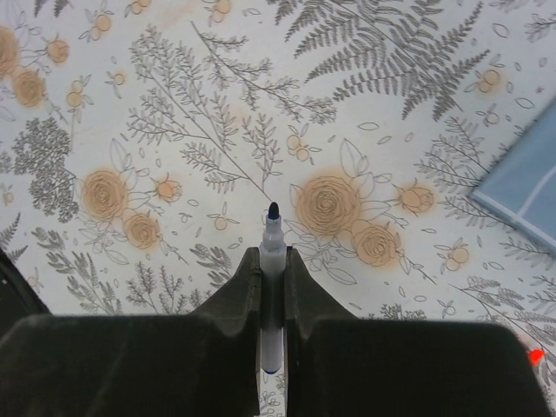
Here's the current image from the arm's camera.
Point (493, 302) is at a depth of 21cm.
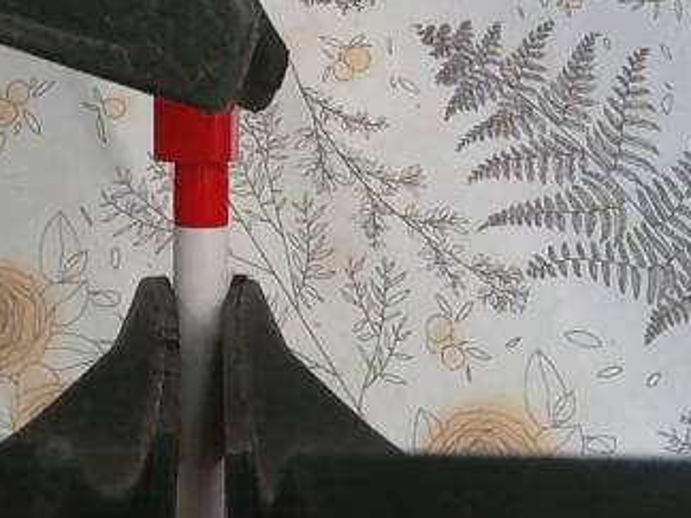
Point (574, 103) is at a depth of 33cm.
